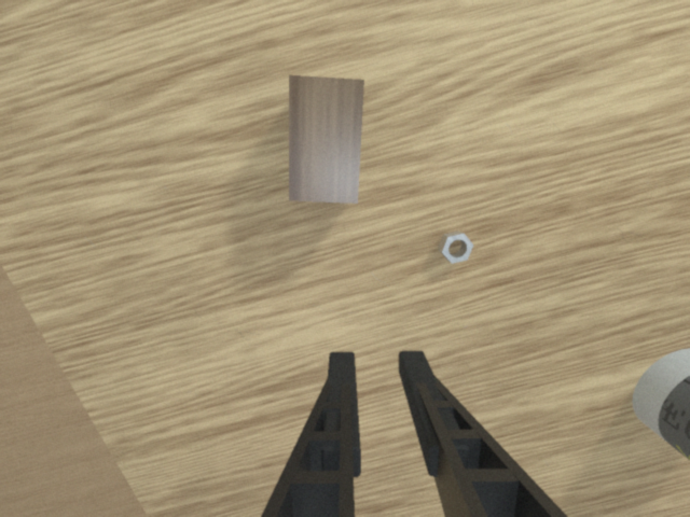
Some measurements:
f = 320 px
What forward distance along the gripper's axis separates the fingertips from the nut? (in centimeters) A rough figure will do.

5 cm.

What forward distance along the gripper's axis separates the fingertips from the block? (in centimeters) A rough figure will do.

3 cm.

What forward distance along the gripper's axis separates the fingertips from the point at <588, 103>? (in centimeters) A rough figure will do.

6 cm.

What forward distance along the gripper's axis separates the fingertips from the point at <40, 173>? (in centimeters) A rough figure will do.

5 cm.

